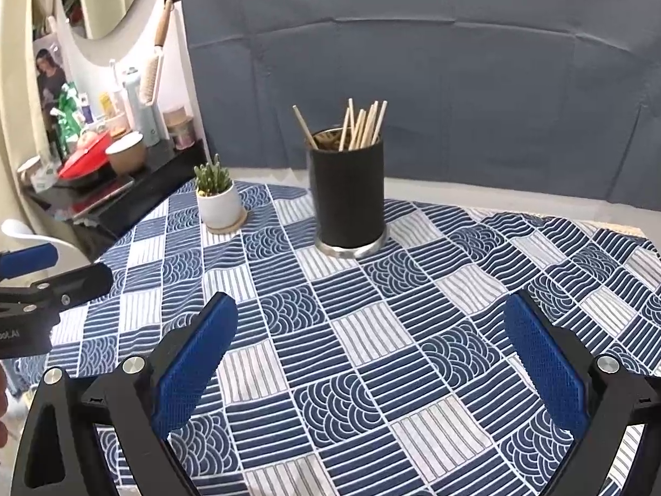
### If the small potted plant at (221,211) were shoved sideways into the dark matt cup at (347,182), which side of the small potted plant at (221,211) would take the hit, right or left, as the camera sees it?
Right.

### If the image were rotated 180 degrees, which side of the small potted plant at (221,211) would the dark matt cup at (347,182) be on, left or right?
Left.

